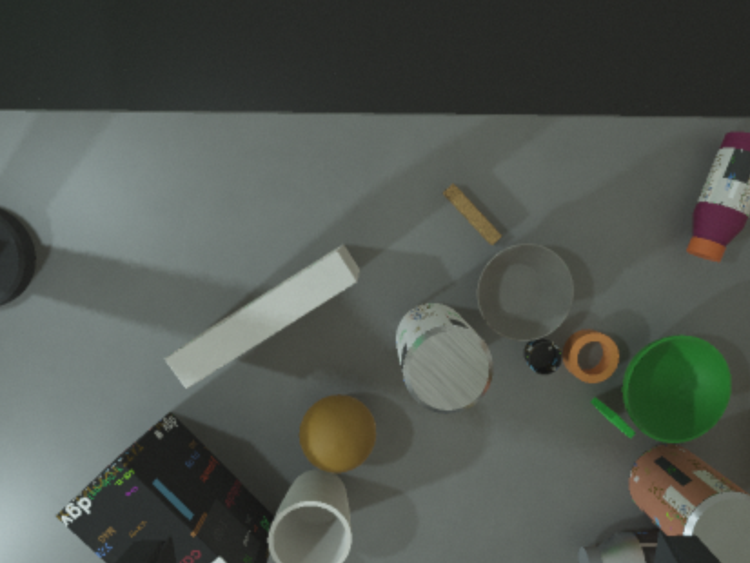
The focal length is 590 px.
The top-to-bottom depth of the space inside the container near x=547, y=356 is 0.02 meters.
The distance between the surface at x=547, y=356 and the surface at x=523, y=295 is 0.06 meters.
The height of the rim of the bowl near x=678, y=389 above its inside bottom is 0.04 meters.
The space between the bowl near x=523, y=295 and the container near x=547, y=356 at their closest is 0.01 meters.
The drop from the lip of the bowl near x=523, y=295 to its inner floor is 0.03 meters.
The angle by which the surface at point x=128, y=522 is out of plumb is 90 degrees.
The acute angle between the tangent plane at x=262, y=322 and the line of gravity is 90 degrees.
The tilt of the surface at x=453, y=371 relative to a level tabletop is 0 degrees.
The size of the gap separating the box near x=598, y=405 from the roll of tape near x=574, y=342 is 0.02 meters.
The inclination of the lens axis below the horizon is 84 degrees.
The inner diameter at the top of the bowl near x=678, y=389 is 0.09 meters.
